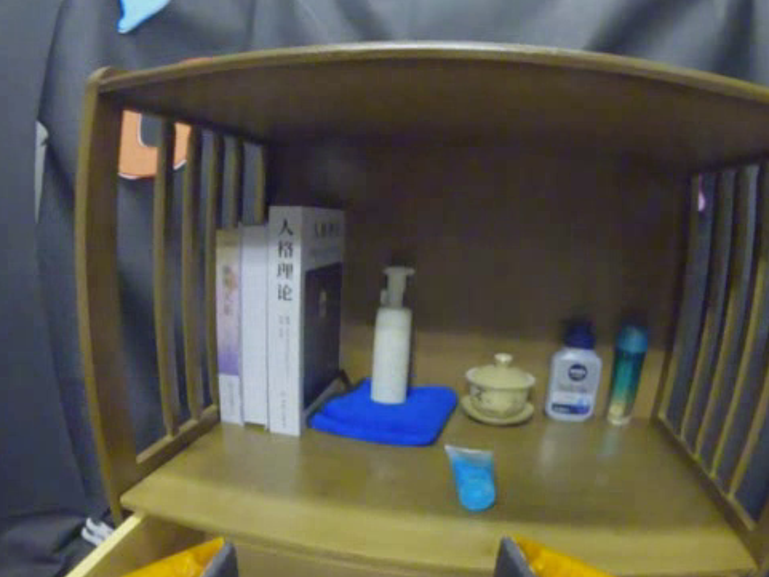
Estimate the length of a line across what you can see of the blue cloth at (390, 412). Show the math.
Real size: about 13.8 cm
Opposite edges: (323, 406), (447, 418)
Size in pixels = sqrt((447 - 323)^2 + (418 - 406)^2) = 125 px
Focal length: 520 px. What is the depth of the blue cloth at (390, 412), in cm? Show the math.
Depth = focal length * real size / size in pixels = 520 * 13.8 / 125 = 57.4 cm
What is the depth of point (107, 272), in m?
0.354
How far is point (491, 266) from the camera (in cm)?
61.0
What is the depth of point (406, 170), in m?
0.599
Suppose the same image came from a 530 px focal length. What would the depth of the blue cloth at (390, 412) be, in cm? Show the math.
Depth = focal length * real size / size in pixels = 530 * 13.8 / 125 = 58.5 cm
